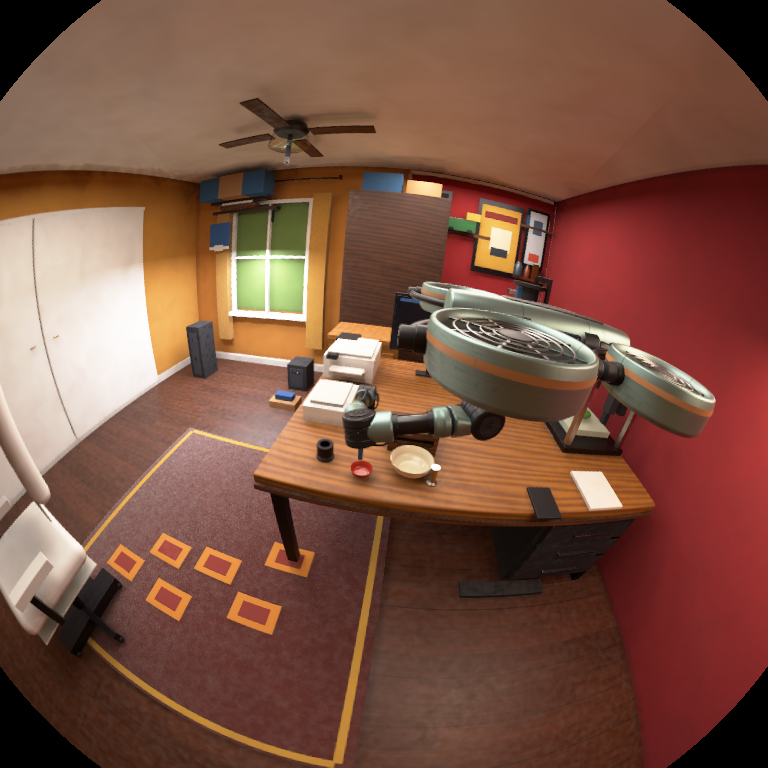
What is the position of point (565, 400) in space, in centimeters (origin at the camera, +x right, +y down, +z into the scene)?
(19.6, 1.8, 26.8)

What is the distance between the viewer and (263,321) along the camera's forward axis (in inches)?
143.44

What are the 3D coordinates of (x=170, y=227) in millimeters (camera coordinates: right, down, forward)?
(-2766, -2028, 2605)

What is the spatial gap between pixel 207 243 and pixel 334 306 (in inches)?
85.19

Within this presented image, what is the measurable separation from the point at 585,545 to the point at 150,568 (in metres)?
2.493

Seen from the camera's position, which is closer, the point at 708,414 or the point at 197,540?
the point at 708,414

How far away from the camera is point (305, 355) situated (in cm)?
379.7

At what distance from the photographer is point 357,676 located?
0.828m

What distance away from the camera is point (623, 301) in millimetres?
1583

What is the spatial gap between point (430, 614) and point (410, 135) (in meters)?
3.295

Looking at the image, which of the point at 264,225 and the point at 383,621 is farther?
the point at 264,225

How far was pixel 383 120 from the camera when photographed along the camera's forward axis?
146.9 cm

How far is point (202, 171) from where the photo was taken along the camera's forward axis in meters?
2.314

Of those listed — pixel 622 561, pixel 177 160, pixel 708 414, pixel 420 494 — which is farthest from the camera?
pixel 177 160

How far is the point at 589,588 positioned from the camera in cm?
121.6

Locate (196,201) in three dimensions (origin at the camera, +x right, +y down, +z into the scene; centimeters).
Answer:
(-267.1, -259.9, 289.4)

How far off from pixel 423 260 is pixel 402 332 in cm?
255.1

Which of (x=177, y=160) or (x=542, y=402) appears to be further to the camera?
(x=177, y=160)

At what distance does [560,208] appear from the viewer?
2474 mm

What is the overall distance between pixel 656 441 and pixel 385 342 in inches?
85.16

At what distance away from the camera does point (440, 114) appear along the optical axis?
1.278 metres

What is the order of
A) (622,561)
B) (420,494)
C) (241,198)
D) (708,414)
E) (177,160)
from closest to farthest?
(708,414) < (420,494) < (622,561) < (177,160) < (241,198)

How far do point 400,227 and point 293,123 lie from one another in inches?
56.12
